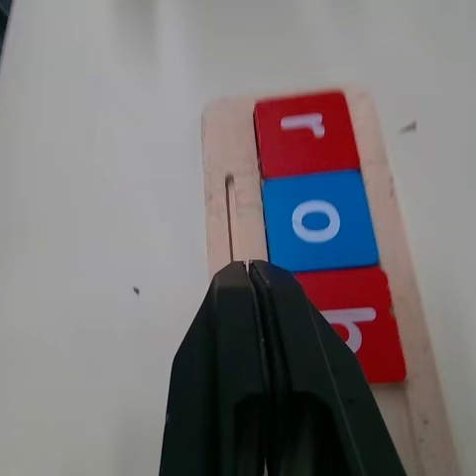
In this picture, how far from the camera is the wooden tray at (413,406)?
100 mm.
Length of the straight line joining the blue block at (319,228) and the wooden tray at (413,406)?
About 52 mm, straight-line.
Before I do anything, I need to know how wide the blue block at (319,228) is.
It's about 30 mm across.
